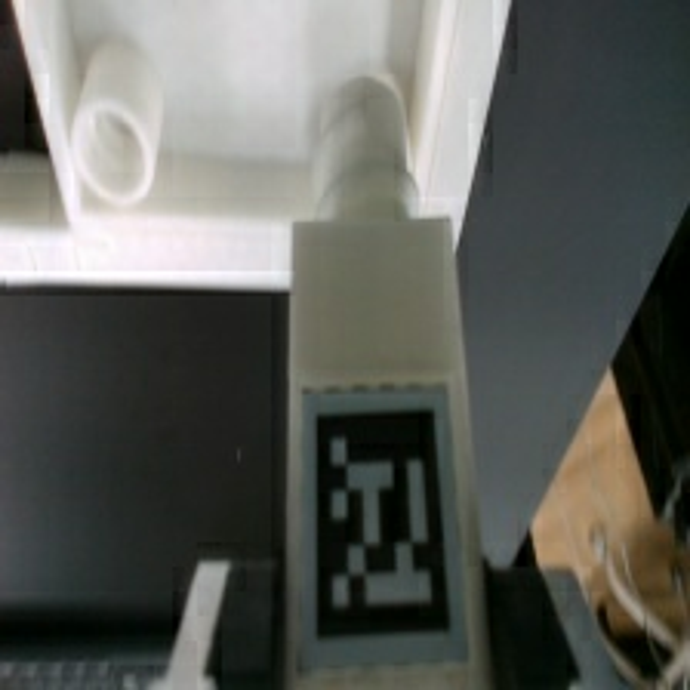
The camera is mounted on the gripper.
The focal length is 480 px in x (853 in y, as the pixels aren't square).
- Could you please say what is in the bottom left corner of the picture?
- Part of a keyboard.
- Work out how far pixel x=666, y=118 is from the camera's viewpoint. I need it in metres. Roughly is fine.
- approx. 0.26 meters
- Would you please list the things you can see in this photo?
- I can see a white tray-like object with two cylindrical parts, a pale block with a black-and-white tag, dark flat surfaces, gripper jaws, part of a keyboard, some cables and a wooden surface.
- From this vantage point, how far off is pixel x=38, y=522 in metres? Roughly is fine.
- approx. 0.38 meters
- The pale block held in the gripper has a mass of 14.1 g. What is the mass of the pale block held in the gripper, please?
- 14.1 g.
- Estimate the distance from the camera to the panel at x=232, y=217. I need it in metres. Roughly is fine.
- approx. 0.23 meters
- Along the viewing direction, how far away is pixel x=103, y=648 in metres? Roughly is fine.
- approx. 0.47 meters
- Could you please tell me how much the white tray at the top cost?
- I'm sorry, but the photo doesn't show what it cost.
